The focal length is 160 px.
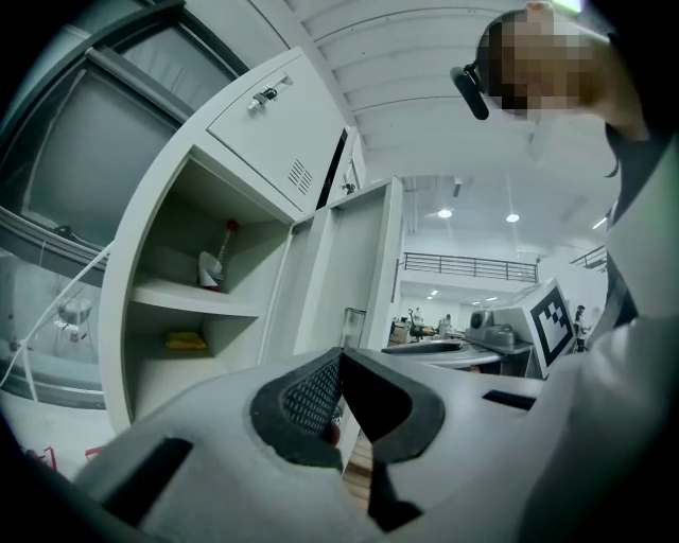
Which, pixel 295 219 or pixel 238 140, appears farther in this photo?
pixel 295 219

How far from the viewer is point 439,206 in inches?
171.84

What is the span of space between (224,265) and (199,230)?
0.463 ft

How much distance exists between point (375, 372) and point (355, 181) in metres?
0.61

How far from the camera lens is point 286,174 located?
30.1cm

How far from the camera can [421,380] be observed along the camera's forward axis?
0.06 metres

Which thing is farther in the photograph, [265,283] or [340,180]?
[340,180]

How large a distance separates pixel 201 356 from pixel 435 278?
6060 mm

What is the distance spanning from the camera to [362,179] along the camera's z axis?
0.62 metres

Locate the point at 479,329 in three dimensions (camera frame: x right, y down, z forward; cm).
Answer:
(14.6, 6.4, 13.0)

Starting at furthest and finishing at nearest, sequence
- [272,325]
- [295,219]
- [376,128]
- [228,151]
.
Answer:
[376,128] > [295,219] > [272,325] > [228,151]

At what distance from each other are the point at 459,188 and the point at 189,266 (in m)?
5.31

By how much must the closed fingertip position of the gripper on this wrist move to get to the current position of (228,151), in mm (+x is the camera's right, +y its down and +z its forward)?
(-179, -235, 77)

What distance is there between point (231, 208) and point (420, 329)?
464.0 cm

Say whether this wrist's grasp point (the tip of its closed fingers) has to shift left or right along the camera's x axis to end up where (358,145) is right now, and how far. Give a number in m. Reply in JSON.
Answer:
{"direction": "right", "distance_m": 0.063}

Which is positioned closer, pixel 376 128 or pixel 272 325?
pixel 272 325

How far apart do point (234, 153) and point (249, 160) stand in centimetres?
2.9

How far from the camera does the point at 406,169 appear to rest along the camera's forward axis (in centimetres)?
141.9

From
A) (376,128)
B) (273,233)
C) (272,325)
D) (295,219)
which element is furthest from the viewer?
(376,128)

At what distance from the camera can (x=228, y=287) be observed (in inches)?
17.03

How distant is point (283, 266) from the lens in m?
0.34

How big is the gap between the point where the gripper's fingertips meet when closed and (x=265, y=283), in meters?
0.33

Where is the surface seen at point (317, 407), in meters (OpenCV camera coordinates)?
(-0.012, 0.079, 0.073)

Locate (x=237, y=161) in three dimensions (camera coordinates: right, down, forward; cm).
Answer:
(-16.4, -17.1, 20.4)

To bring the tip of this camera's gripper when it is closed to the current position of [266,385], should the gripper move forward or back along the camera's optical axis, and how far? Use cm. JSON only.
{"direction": "back", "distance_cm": 5.0}

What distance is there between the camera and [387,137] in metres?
1.36

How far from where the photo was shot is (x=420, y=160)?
1.35 metres
